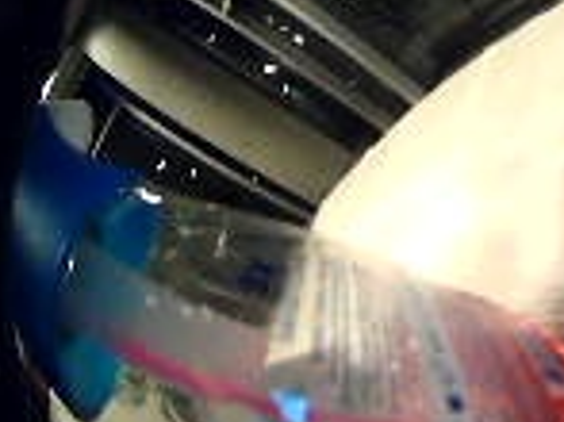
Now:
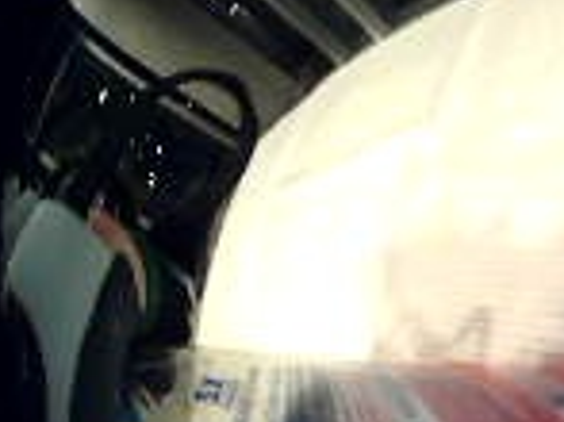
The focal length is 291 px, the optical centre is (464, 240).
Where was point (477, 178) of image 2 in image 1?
[478, 195]
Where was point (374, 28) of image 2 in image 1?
[415, 97]
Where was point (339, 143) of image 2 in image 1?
[383, 193]
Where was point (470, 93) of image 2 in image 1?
[475, 135]
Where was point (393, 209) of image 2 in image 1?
[420, 232]
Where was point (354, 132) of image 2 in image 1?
[395, 182]
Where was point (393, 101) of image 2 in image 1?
[422, 153]
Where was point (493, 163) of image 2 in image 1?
[489, 181]
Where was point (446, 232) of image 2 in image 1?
[456, 240]
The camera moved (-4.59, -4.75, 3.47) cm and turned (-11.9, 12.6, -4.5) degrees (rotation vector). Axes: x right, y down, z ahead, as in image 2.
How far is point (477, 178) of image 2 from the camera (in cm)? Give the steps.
In image 1: (478, 195)
Lens distortion: small
Without the rotation = (478, 195) rotated by (11.9, -12.6, 4.5) degrees = (419, 128)
Parallax in x = 419 - 477 = -58 px
Pixels from centre = 419 - 464 = -45 px
Depth = (focal length × move right - pixels from centre × move ahead) / parallax = (291 × (-4.59) - (-45) × 3.47) / (-58) = (-1335.69 - (-156.15)) / (-58) = -1179.54 / (-58) = 20.3 cm
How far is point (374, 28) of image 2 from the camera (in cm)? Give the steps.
In image 1: (415, 97)
Lens distortion: too large to triangulate
Estimated depth ≈ 129.2 cm
